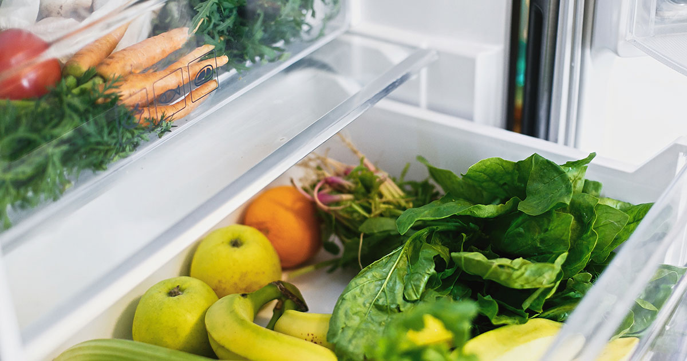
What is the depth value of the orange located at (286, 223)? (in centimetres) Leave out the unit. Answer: 90.2
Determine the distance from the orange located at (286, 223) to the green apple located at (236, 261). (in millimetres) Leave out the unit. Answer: 87
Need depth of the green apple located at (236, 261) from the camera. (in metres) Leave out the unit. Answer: 0.830
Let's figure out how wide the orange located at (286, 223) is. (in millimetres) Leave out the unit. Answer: 75
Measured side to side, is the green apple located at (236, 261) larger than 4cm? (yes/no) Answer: yes
